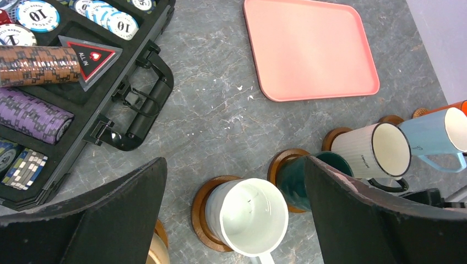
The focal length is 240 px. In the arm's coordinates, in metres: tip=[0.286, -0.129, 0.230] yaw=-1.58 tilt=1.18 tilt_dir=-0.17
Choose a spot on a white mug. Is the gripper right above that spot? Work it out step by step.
White mug: at (247, 213)
Where the gripper would land: (183, 183)
Offset right in the picture ~ 0.096 m
Offset up in the picture ~ -0.044 m
Picture right, in the arm's axes = (cos(yaw), sin(yaw)) = (cos(-1.58), sin(-1.58)) = (-0.009, -1.000)
Picture up, in the arm's axes = (-sin(yaw), cos(yaw)) = (1.000, -0.009)
Move = offset right * picture right + offset up * picture up = 0.096 * (-0.009, -1.000) + (-0.044) * (1.000, -0.009) = (-0.045, -0.096) m
New position = tip + move = (0.286, -0.129) + (-0.045, -0.096) = (0.241, -0.225) m
Length of the move = sqrt((-0.045)**2 + (-0.096)**2) = 0.106 m
Lined up (within 0.02 m)? 0.106 >= 0.02, so no
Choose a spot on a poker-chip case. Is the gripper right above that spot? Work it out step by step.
Poker-chip case: at (91, 129)
Where the gripper would land: (183, 183)
Offset right in the picture ~ -0.117 m
Offset up in the picture ~ 0.057 m
Picture right, in the arm's axes = (cos(yaw), sin(yaw)) = (cos(-1.58), sin(-1.58)) = (-0.009, -1.000)
Picture up, in the arm's axes = (-sin(yaw), cos(yaw)) = (1.000, -0.009)
Move = offset right * picture right + offset up * picture up = -0.117 * (-0.009, -1.000) + 0.057 * (1.000, -0.009) = (0.058, 0.116) m
New position = tip + move = (0.286, -0.129) + (0.058, 0.116) = (0.344, -0.013) m
Length of the move = sqrt(0.058**2 + 0.116**2) = 0.130 m
Lined up (within 0.02 m)? 0.130 >= 0.02, so no
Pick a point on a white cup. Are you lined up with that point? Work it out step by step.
White cup: at (373, 148)
Where the gripper would land: (183, 183)
Offset right in the picture ~ 0.267 m
Offset up in the picture ~ 0.048 m
Picture right, in the arm's axes = (cos(yaw), sin(yaw)) = (cos(-1.58), sin(-1.58)) = (-0.009, -1.000)
Picture up, in the arm's axes = (-sin(yaw), cos(yaw)) = (1.000, -0.009)
Move = offset right * picture right + offset up * picture up = 0.267 * (-0.009, -1.000) + 0.048 * (1.000, -0.009) = (0.046, -0.267) m
New position = tip + move = (0.286, -0.129) + (0.046, -0.267) = (0.332, -0.396) m
Length of the move = sqrt(0.046**2 + (-0.267)**2) = 0.271 m
Lined up (within 0.02 m)? 0.271 >= 0.02, so no
